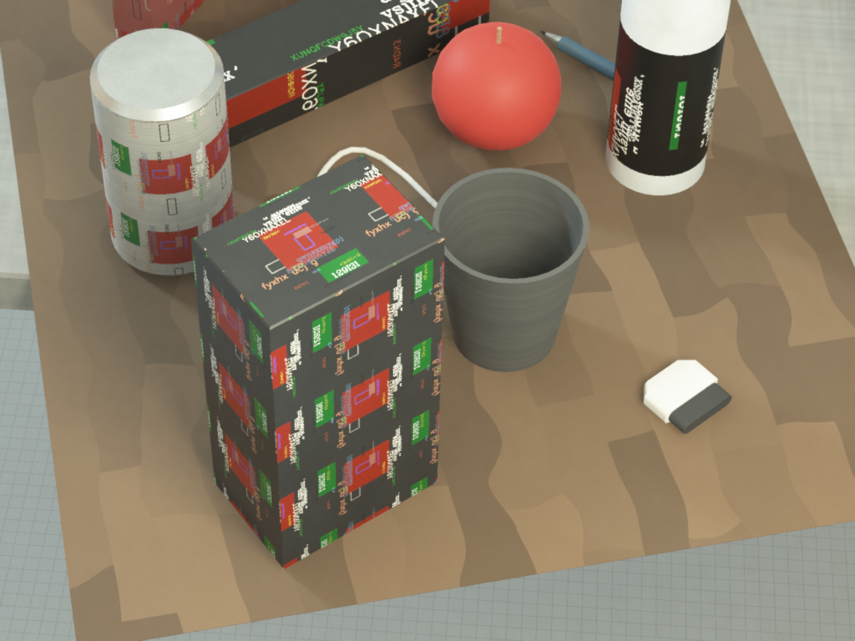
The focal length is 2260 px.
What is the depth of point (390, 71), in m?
1.29
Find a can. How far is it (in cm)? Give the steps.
Location: (162, 145)
Edge pixels: (151, 29), (181, 274)
Apparent size = sqrt((181 - 151)^2 + (274 - 29)^2) = 247 px
Physical size ≈ 13.2 cm
Distance from the camera = focal length * physical size / apparent size = 2260 * 13.2 / 247 = 120.8 cm
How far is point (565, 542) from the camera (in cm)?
108.6
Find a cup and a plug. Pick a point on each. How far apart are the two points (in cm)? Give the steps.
Cup: at (508, 244), depth ≈ 116.2 cm
Plug: at (685, 395), depth ≈ 113.2 cm
Difference in the image plane ≈ 11.6 cm
Depth difference = 116.2 - 113.2 = 3.0 cm
Distance = sqrt(difference in the image plane^2 + depth difference^2) = sqrt(11.6^2 + 3.0^2) = 12.0 cm
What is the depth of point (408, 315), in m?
0.99
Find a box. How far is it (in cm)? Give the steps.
Location: (321, 356)
Edge pixels: (204, 373), (440, 350)
Apparent size = sqrt((440 - 204)^2 + (373 - 350)^2) = 237 px
Physical size ≈ 10.9 cm
Distance from the camera = focal length * physical size / apparent size = 2260 * 10.9 / 237 = 103.9 cm
